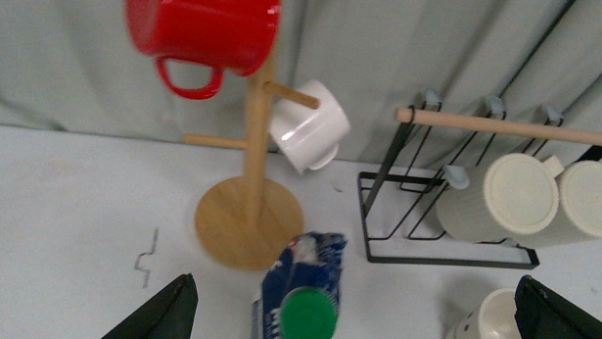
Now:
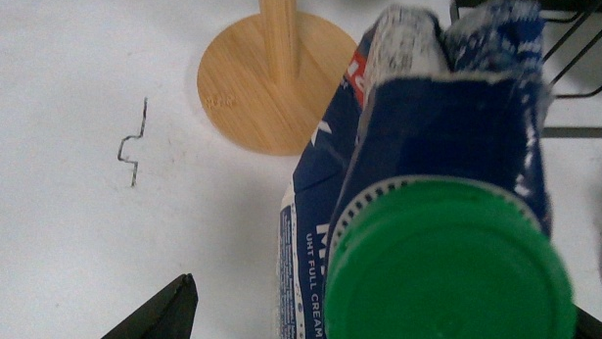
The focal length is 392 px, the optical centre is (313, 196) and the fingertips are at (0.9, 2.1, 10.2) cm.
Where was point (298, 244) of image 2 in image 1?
[263, 319]
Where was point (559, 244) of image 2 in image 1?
[416, 330]
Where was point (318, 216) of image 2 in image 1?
[273, 304]
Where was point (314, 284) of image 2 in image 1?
[270, 338]
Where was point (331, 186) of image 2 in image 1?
[280, 290]
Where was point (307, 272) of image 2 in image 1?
[267, 332]
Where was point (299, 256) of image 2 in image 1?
[263, 324]
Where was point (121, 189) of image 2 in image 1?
[136, 289]
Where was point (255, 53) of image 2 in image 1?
[233, 203]
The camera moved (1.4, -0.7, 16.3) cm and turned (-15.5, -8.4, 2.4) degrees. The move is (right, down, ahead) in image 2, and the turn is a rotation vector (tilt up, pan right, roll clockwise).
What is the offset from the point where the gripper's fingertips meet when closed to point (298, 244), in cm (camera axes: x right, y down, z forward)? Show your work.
Same point in image 1: (263, 319)
Lens distortion: small
With the camera's turn undone = (263, 319) rotated by (15.5, 8.4, -2.4) degrees = (325, 209)
Shift in y = 209 - 244 = -35 px
Pixels from centre = 209 - 196 = 13 px
Depth = (focal length · move down - pixels from centre · move ahead) / shift = (392 · (-0.7) - 13 · 16.3) / (-35) = (-274.4 - 211.9) / (-35) = -486.3 / (-35) = 13.9 cm
Right of the camera = (x - centre x) · depth / focal length = (298 - 313) · 13.9 / 392 = -0.5 cm
Down from the camera = (y - centre y) · depth / focal length = (244 - 196) · 13.9 / 392 = 1.7 cm
Offset = (right, down, depth) - fingertips = (-0.5, 1.7, 13.9) - (0.9, 2.1, 10.2) = (-1.4, -0.4, 3.7) cm
Would closing now pinch that exact spot? no
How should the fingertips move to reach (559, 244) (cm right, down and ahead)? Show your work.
Same point in image 1: (416, 330)
Lens distortion: small
With the camera's turn undone = (416, 330) rotated by (15.5, 8.4, -2.4) degrees = (477, 217)
Shift in x = 477 - 559 = -82 px
Pixels from centre = 477 - 313 = 164 px
Depth = (focal length · move right - pixels from centre · move ahead) / shift = (392 · 1.4 - 164 · 16.3) / (-82) = (548.8 - 2673.2) / (-82) = -2124.4 / (-82) = 25.9 cm
Right of the camera ≈ 16.5 cm
Down from the camera ≈ 3.2 cm
Offset = (right, down, depth) - fingertips = (16.5, 3.2, 25.9) - (0.9, 2.1, 10.2) = (15.6, 1.1, 15.7) cm
Would closing now pinch that exact spot? no
